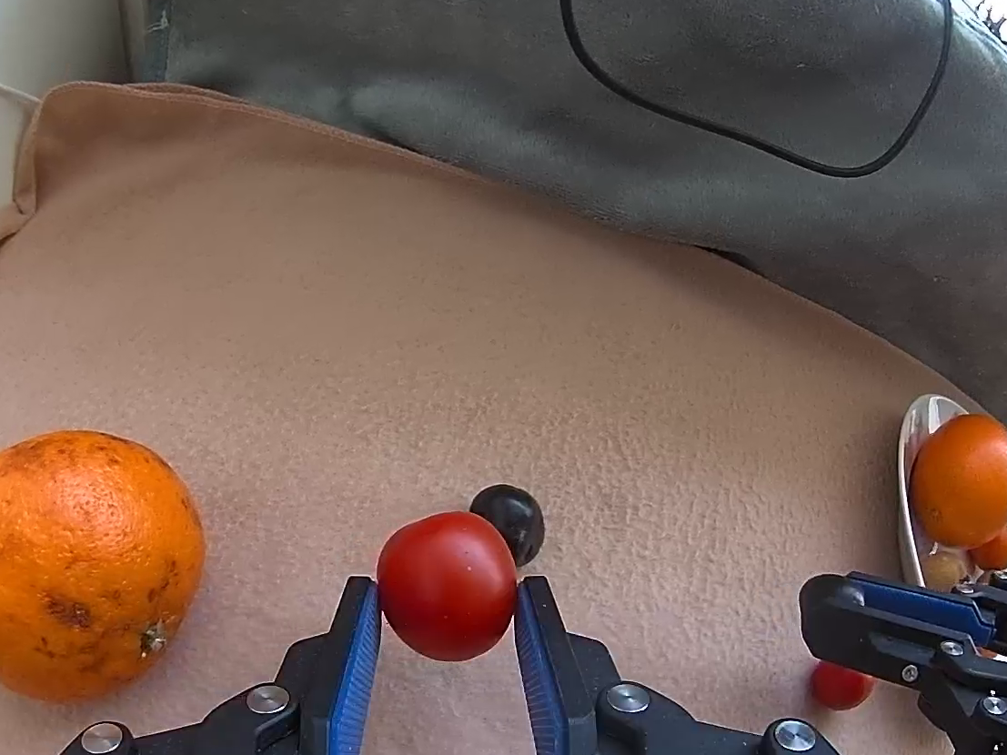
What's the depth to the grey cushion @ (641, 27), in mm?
155 millimetres
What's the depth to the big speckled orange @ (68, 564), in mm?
89 millimetres
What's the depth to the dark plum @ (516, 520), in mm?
157 millimetres
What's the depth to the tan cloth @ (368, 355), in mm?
191 millimetres
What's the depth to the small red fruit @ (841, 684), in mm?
153 millimetres
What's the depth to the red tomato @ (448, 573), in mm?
112 millimetres
